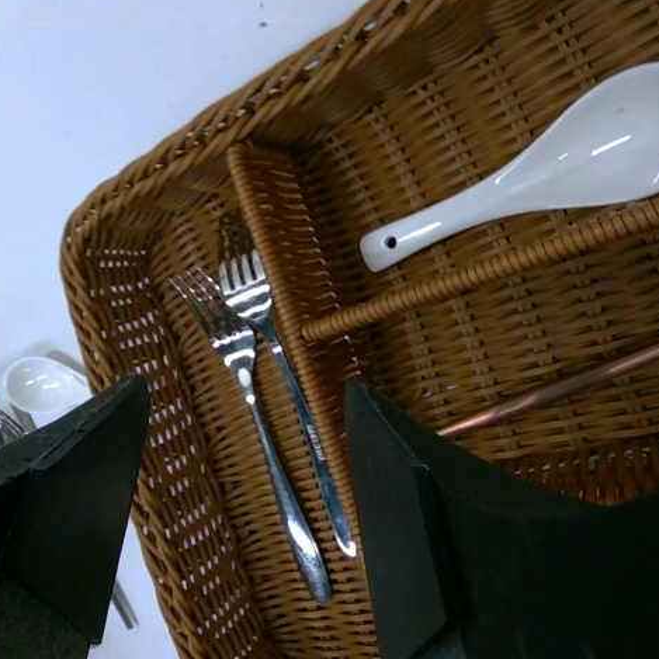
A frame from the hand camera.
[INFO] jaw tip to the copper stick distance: 5.6 in
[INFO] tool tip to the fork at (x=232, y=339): 6.0 in
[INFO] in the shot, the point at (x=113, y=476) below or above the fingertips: below
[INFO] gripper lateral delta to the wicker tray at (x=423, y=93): 2.9 in to the right
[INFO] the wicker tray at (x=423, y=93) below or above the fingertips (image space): above
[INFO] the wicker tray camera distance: 9.4 in
